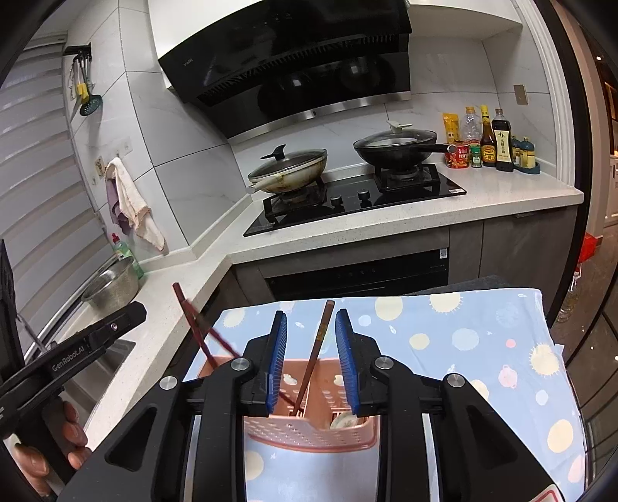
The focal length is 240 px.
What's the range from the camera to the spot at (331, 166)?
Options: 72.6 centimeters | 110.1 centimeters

110.1 centimeters

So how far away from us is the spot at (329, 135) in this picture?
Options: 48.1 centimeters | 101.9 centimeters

101.9 centimeters

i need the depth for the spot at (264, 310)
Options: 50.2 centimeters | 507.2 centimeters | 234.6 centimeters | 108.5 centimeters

50.2 centimeters

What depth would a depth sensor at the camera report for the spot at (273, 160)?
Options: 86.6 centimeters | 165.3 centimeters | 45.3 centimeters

86.6 centimeters

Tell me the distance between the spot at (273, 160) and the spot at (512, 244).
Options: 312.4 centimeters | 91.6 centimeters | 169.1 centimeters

91.6 centimeters

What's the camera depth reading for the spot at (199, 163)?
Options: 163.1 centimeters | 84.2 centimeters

84.2 centimeters

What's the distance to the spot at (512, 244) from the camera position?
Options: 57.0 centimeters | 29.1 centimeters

57.0 centimeters

